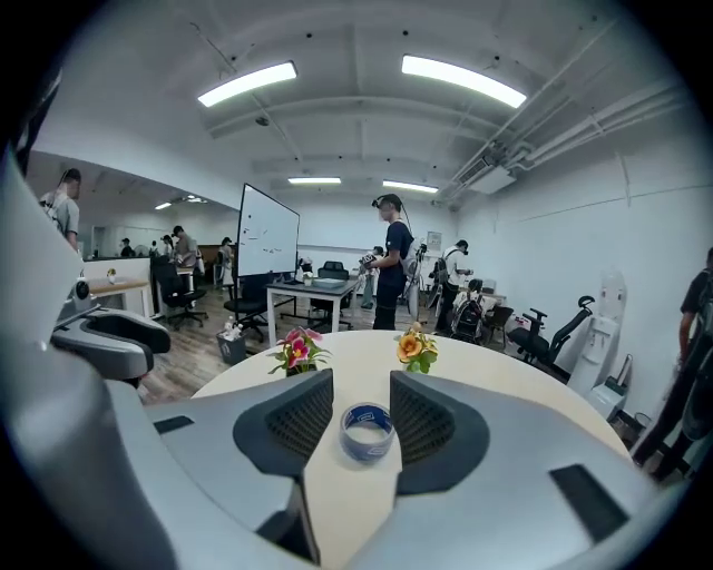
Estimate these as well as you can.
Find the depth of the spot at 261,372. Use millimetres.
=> 394 mm
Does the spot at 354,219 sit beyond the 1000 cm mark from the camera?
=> no
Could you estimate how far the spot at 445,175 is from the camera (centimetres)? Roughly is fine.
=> 361 cm
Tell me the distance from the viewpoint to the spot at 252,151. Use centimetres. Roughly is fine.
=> 303 cm
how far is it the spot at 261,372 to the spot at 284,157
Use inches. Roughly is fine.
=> 195 in
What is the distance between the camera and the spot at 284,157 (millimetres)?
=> 3415 mm
